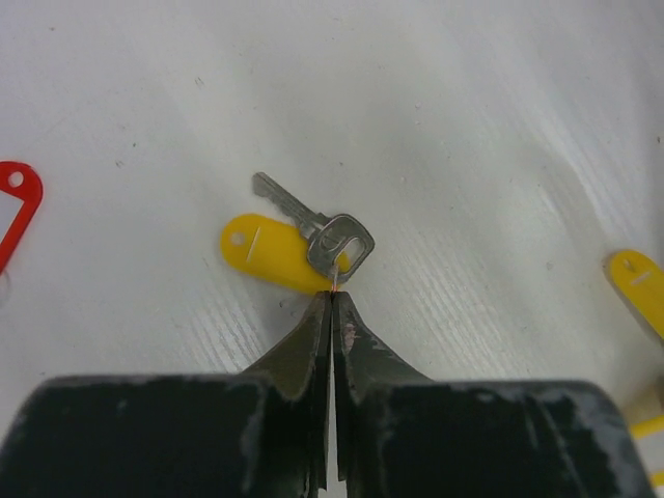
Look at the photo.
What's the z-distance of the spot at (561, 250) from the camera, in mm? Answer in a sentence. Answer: In this image, the depth of the spot at (561, 250) is roughly 158mm.
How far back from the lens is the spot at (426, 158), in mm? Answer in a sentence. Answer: The distance between the lens and the spot at (426, 158) is 157mm.
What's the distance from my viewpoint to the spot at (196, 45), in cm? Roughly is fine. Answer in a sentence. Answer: The spot at (196, 45) is at a depth of 15cm.
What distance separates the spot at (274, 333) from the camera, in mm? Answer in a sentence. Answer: The spot at (274, 333) lies at roughly 150mm from the camera.
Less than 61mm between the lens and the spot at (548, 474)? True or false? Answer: True
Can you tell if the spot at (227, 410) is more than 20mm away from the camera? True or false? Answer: True
